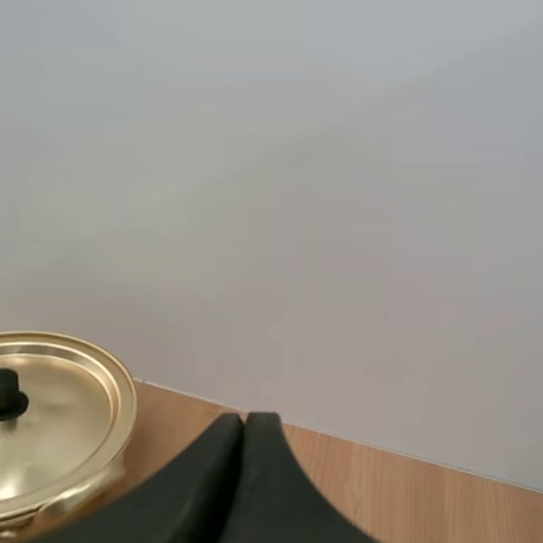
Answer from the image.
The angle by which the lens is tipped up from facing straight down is 60 deg.
